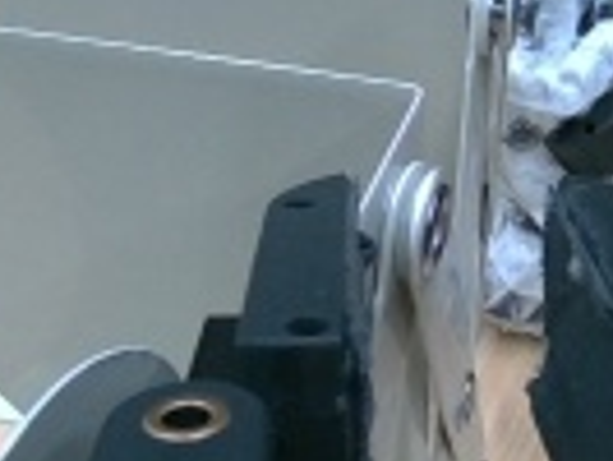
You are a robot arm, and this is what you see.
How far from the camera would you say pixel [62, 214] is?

It's roughly 17.5 centimeters from the lens.

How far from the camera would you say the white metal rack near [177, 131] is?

It's roughly 15.8 centimeters from the lens.

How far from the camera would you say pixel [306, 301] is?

It's roughly 8.4 centimeters from the lens.

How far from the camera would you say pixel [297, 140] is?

It's roughly 14.7 centimeters from the lens.

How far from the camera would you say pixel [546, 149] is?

It's roughly 24.7 centimeters from the lens.

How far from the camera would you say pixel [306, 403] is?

It's roughly 7.8 centimeters from the lens.

